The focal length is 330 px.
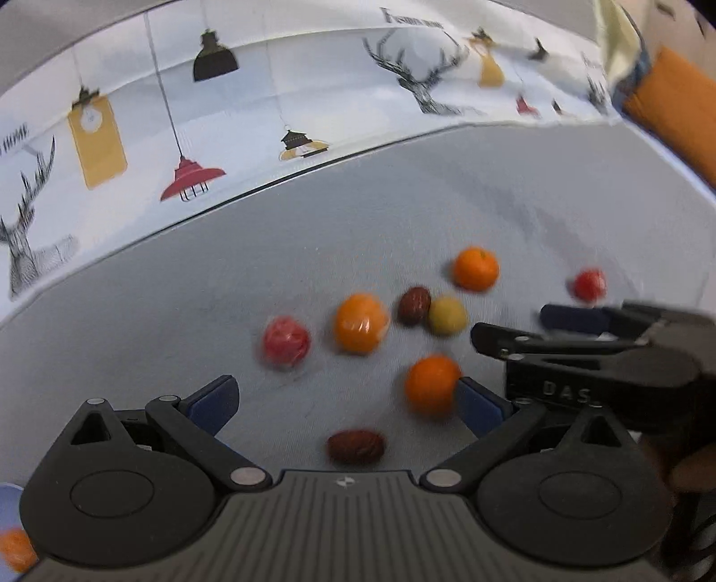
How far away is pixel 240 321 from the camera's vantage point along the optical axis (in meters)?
0.231

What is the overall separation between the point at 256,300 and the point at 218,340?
0.138ft

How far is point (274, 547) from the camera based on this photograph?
0.135 feet

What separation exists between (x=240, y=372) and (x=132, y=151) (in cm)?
31.3

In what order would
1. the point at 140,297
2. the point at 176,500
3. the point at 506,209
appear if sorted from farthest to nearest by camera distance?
the point at 506,209
the point at 140,297
the point at 176,500

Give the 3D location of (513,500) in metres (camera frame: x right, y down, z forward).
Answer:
(0.031, 0.038, 0.049)

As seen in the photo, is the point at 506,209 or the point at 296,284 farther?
the point at 506,209

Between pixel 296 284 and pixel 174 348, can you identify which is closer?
pixel 174 348

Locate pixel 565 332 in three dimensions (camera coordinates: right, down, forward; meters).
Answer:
(0.160, 0.025, 0.206)

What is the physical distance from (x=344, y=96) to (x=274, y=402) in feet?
1.312

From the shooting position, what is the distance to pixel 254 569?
0.118ft

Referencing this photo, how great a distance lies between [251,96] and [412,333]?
346 millimetres

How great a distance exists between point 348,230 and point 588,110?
797 mm

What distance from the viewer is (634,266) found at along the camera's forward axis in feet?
0.853

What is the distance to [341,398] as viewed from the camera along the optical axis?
19.8 cm

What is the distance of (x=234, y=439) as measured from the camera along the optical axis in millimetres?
180

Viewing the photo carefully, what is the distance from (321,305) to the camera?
23.9 cm

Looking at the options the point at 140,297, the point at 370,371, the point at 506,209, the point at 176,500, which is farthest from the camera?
the point at 506,209

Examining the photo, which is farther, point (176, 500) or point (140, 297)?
point (140, 297)

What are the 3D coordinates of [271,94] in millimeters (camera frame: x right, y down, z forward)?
(-98, -260, 359)

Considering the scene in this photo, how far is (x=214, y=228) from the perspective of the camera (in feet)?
0.952

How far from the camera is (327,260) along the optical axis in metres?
0.266

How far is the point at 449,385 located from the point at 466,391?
6.1 cm
